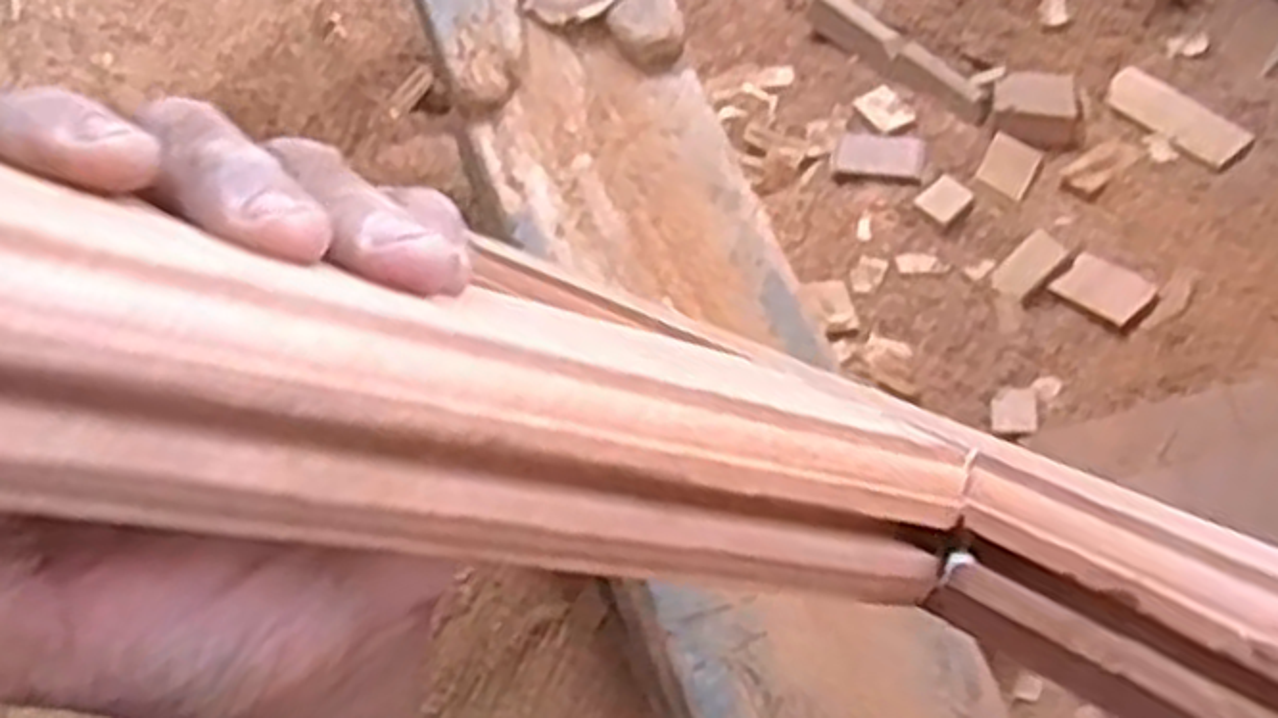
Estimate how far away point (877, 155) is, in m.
1.184
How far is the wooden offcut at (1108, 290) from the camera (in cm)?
107.6
